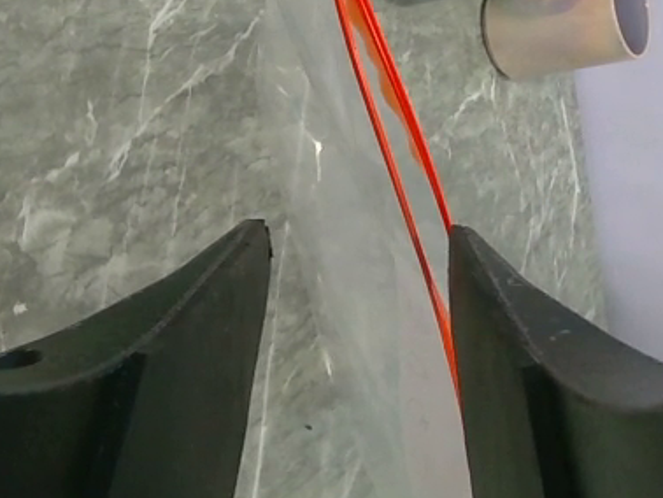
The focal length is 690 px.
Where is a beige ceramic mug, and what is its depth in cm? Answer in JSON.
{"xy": [569, 16], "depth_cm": 53.7}
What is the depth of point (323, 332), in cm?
41.1
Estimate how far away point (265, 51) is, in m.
0.40
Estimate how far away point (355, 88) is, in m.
0.45
